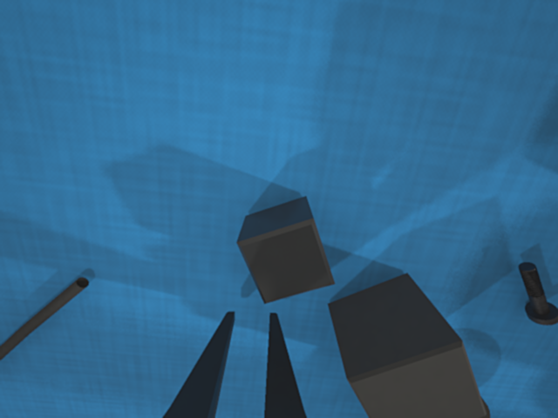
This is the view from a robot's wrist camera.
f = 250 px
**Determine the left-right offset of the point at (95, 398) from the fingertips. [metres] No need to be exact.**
Left: 0.10 m.

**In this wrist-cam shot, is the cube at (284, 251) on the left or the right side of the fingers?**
Right.

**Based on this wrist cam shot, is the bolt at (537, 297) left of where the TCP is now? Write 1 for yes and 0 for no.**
0

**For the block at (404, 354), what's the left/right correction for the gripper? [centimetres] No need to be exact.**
Right: 6 cm.

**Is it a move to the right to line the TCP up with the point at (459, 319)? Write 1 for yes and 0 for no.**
1

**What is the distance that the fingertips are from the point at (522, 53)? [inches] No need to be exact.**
6 in.

